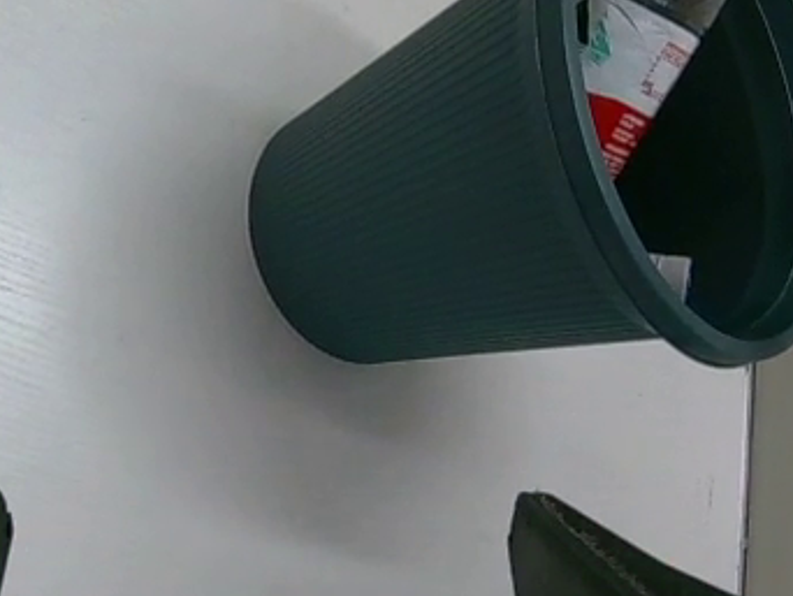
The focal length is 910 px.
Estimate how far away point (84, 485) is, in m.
0.462
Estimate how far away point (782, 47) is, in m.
0.448
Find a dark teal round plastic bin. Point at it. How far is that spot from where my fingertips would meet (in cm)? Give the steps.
Where the fingertips would meet: pixel (253, 510), depth: about 14.9 cm
Dark teal round plastic bin: pixel (439, 214), depth: about 39.9 cm
Ahead = object depth - fingertip depth = 39.9 - 14.9 = 25.0 cm
Right of the fingertips: about 7.2 cm
Down from the fingertips: about -10.1 cm
Total distance = sqrt(ahead^2 + right^2 + down^2) = sqrt(25.0^2 + 7.2^2 + (-10.1)^2) = 27.9 cm
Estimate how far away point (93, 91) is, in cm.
48.4
